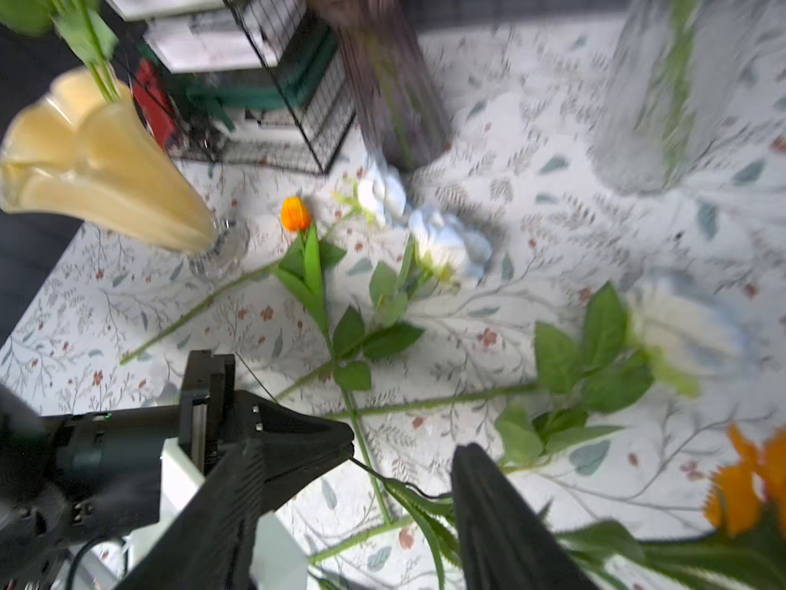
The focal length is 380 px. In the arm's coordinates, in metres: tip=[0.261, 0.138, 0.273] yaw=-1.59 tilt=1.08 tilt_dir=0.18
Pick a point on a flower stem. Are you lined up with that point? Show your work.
Flower stem: at (377, 411)
Where the gripper would land if lowered straight down: (472, 495)
Error right in the picture ≈ -0.075 m
Error up in the picture ≈ 0.062 m
Picture right, in the arm's axes = (cos(yaw), sin(yaw)) = (cos(-1.59), sin(-1.59)) = (-0.019, -1.000)
Picture up, in the arm's axes = (-sin(yaw), cos(yaw)) = (1.000, -0.019)
Move = error right · picture right + error up · picture up = -0.075 · (-0.019, -1.000) + 0.062 · (1.000, -0.019) = (0.063, 0.074) m
Target = tip + move = (0.261, 0.138) + (0.063, 0.074) = (0.324, 0.212) m
Length of the move = √(0.063² + 0.074²) = 0.097 m
Lined up (within 0.02 m)? 0.097 ≥ 0.02, so no
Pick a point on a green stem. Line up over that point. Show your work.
Green stem: at (266, 269)
Where the gripper would land if lowered straight down: (472, 495)
Error right in the picture ≈ -0.215 m
Error up in the picture ≈ 0.223 m
Picture right, in the arm's axes = (cos(yaw), sin(yaw)) = (cos(-1.59), sin(-1.59)) = (-0.019, -1.000)
Picture up, in the arm's axes = (-sin(yaw), cos(yaw)) = (1.000, -0.019)
Move = error right · picture right + error up · picture up = -0.215 · (-0.019, -1.000) + 0.223 · (1.000, -0.019) = (0.227, 0.211) m
Target = tip + move = (0.261, 0.138) + (0.227, 0.211) = (0.488, 0.349) m
Length of the move = √(0.227² + 0.211²) = 0.310 m
Lined up to begin with (within 0.02 m)? 0.310 ≥ 0.02, so no
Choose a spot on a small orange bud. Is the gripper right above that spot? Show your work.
Small orange bud: at (295, 213)
Where the gripper would land if lowered straight down: (472, 495)
Error right in the picture ≈ -0.162 m
Error up in the picture ≈ 0.268 m
Picture right, in the arm's axes = (cos(yaw), sin(yaw)) = (cos(-1.59), sin(-1.59)) = (-0.019, -1.000)
Picture up, in the arm's axes = (-sin(yaw), cos(yaw)) = (1.000, -0.019)
Move = error right · picture right + error up · picture up = -0.162 · (-0.019, -1.000) + 0.268 · (1.000, -0.019) = (0.271, 0.157) m
Target = tip + move = (0.261, 0.138) + (0.271, 0.157) = (0.532, 0.295) m
Length of the move = √(0.271² + 0.157²) = 0.313 m
Lined up (within 0.02 m)? 0.313 ≥ 0.02, so no
